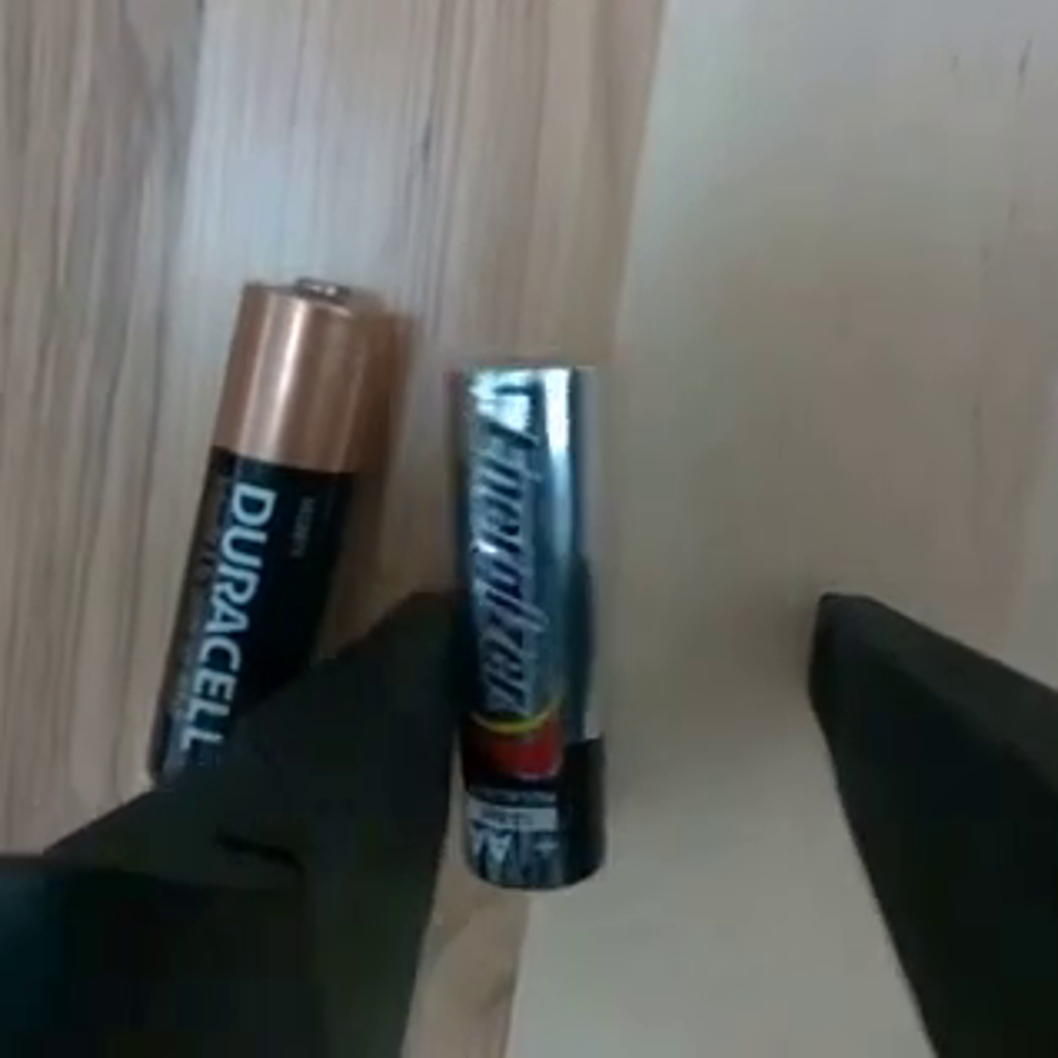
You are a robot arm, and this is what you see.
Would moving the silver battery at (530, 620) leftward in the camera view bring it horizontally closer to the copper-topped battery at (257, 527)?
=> Yes
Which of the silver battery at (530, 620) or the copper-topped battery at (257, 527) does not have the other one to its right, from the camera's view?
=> The silver battery
